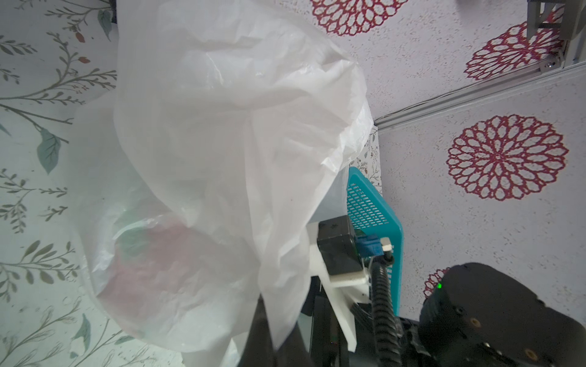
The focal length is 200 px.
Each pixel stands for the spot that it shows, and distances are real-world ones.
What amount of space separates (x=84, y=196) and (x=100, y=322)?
12.1cm

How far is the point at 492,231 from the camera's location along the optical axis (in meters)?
0.531

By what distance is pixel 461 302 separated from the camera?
4.99 inches

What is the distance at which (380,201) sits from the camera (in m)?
0.454

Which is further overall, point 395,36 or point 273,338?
point 395,36

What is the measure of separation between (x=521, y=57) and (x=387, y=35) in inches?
13.32

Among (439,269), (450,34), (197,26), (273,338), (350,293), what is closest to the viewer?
(273,338)

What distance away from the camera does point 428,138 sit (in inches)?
26.18

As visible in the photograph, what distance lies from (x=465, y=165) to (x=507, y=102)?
0.573 ft

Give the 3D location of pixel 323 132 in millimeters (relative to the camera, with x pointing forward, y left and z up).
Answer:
(100, -20, 22)

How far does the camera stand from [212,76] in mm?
101

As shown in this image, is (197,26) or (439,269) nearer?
(197,26)

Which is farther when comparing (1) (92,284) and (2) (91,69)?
(2) (91,69)

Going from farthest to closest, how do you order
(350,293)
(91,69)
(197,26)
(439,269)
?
(439,269) > (91,69) > (350,293) > (197,26)

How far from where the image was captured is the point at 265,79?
0.102m

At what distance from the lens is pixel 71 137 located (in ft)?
0.673

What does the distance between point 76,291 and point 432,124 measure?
87.3 centimetres

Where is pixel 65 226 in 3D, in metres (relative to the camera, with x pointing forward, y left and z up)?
(0.197, 0.209, -0.040)

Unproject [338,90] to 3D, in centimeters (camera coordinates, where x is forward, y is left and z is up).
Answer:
(11.1, -3.1, 4.6)

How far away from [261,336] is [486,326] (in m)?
0.139

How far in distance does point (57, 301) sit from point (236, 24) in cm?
27.4

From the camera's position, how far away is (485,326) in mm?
116

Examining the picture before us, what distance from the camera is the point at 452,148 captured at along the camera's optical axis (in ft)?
2.017
